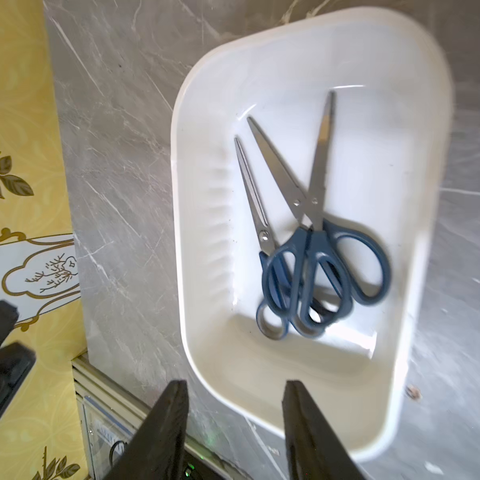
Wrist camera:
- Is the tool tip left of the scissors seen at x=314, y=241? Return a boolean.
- True
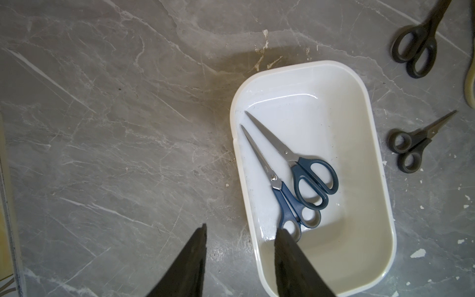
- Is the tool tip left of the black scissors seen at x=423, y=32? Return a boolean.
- True
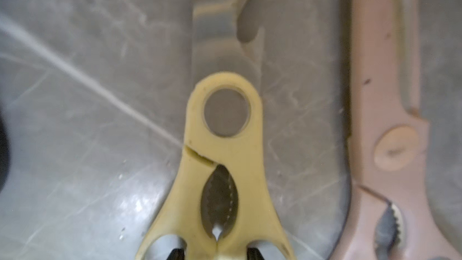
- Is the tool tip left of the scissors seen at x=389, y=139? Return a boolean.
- True
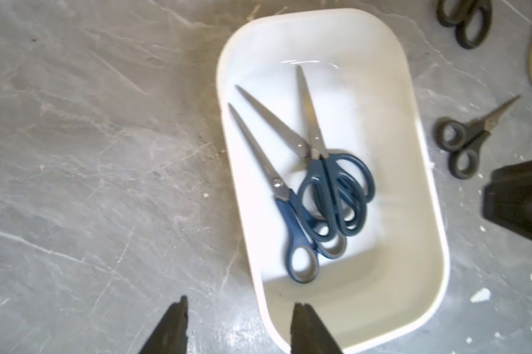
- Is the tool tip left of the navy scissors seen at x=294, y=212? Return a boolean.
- True
